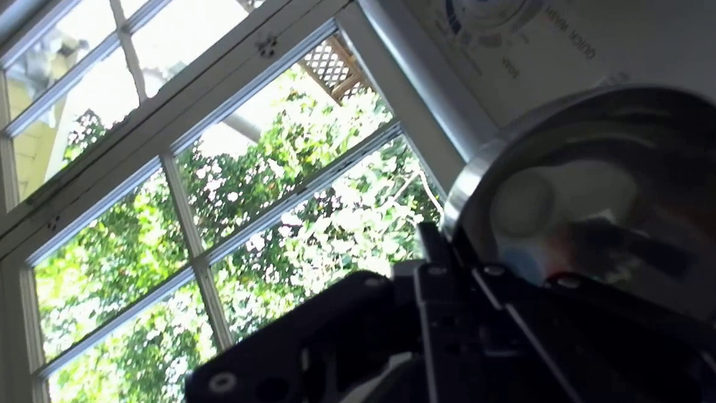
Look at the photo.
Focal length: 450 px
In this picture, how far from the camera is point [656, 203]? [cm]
Looking through the camera, point [656, 203] is about 17.9 cm away.
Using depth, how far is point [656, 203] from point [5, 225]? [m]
As the crow flies, point [656, 203] to point [5, 225] is 1.257 m.
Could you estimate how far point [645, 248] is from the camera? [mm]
The depth of point [645, 248] is 183 mm.
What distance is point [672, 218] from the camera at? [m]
From where the picture was taken, point [672, 218] is about 0.176 m away.
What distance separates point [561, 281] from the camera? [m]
The z-distance from the camera to point [561, 281] is 0.121 m.
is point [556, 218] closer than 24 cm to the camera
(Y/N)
Y.
